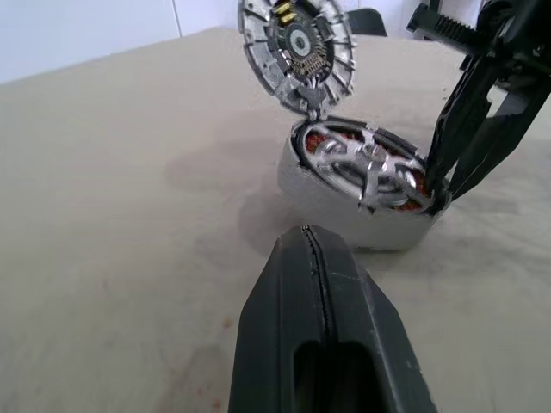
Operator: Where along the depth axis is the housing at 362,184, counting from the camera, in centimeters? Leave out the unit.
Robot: 16.9
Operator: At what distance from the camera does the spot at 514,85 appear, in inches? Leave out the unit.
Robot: 6.7
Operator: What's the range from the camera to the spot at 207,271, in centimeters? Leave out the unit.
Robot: 18.6
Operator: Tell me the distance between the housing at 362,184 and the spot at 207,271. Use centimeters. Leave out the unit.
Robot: 9.5
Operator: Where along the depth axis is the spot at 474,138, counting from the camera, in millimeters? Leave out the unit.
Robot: 177
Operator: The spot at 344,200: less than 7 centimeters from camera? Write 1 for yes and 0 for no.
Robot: 0
